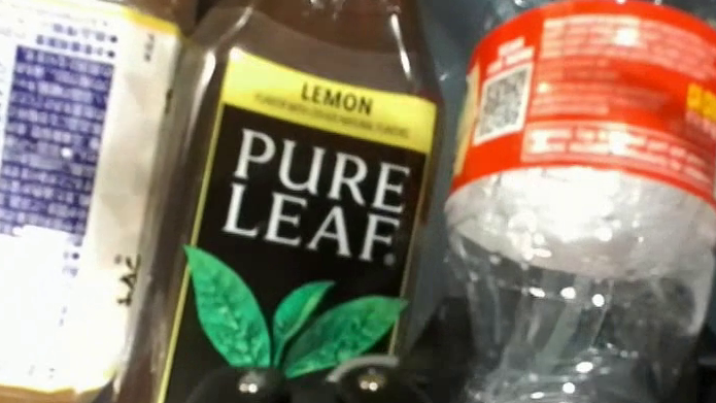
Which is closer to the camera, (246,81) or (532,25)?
(532,25)

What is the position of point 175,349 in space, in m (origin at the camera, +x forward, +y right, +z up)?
(0.173, -0.041, -0.034)

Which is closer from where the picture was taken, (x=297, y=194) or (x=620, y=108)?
(x=620, y=108)

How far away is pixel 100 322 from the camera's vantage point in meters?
0.18

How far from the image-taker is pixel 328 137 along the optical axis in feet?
0.58

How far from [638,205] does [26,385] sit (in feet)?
0.47

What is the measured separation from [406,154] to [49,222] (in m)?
0.08

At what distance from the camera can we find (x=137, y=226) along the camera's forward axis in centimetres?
17.9

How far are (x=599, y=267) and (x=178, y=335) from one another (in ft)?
0.31

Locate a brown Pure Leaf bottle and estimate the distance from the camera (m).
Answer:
[318, 170], 0.176 m

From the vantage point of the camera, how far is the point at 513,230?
0.14 meters

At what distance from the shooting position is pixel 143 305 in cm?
18.0

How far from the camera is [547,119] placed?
0.14 m

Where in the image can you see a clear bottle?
(602,111)

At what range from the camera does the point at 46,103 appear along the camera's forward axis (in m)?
0.17

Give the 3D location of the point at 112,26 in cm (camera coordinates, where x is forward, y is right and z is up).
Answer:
(17.3, -5.3, 3.8)

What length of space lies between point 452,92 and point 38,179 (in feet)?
0.41

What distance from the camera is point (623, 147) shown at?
133 millimetres

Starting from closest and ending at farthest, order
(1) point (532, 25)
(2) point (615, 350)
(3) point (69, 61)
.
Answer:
1. (2) point (615, 350)
2. (1) point (532, 25)
3. (3) point (69, 61)
